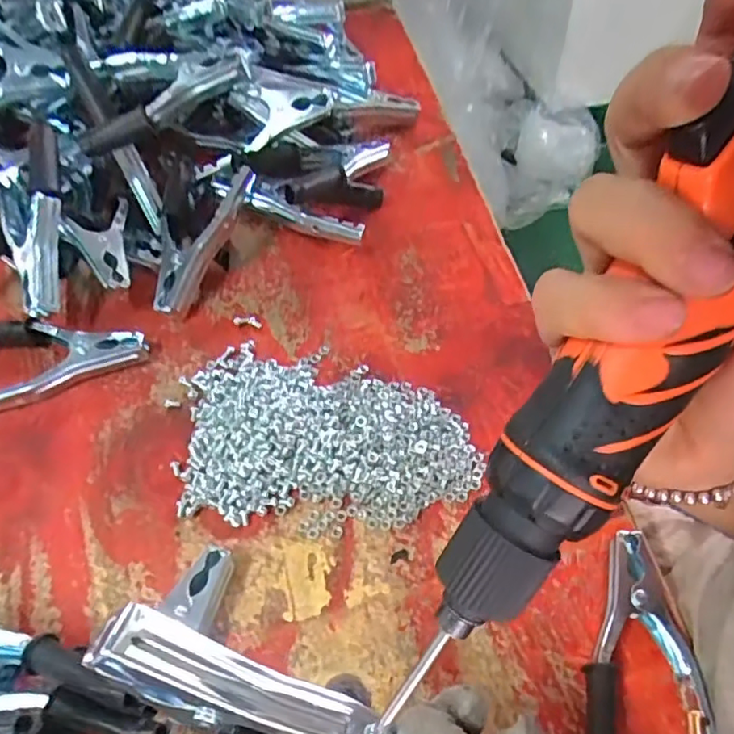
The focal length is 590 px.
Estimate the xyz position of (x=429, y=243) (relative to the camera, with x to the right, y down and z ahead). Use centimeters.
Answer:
(5.9, -10.7, 55.0)

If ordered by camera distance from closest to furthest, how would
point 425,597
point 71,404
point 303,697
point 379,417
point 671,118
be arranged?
point 671,118 < point 303,697 < point 425,597 < point 379,417 < point 71,404

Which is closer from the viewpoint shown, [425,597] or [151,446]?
[425,597]

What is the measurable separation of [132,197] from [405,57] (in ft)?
1.22

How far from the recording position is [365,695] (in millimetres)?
225

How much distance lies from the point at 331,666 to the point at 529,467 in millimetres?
256

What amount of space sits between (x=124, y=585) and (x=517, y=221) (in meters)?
1.64

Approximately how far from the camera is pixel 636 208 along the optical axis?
14.2 cm

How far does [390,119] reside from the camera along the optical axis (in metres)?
0.65

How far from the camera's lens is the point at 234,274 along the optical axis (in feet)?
1.80

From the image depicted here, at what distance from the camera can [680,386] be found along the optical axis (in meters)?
0.14

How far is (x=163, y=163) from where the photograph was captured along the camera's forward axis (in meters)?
0.62

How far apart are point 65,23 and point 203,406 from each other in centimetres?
36.1

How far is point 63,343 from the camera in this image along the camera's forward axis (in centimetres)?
51.2

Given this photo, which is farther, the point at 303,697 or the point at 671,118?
the point at 303,697

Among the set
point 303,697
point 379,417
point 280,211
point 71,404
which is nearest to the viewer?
point 303,697

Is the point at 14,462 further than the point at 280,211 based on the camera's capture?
No

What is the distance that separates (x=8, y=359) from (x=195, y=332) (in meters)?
0.15

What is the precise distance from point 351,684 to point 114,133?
0.48m

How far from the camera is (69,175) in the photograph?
0.58 meters

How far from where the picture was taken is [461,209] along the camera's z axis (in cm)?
56.6

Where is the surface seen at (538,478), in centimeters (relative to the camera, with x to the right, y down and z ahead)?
(4.7, 3.0, 15.3)

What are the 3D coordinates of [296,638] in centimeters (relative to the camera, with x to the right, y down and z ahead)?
(-4.4, 17.3, 35.6)
